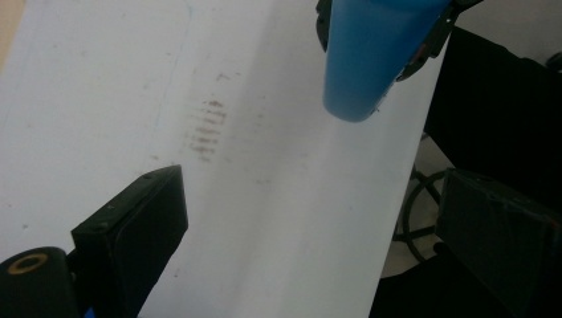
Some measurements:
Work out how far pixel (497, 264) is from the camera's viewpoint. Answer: 0.070 m
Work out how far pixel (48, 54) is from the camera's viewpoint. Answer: 0.348 m
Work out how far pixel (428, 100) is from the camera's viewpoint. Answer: 0.333 m
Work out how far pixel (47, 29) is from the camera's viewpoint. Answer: 0.349 m
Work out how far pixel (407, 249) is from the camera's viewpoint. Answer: 0.893 m
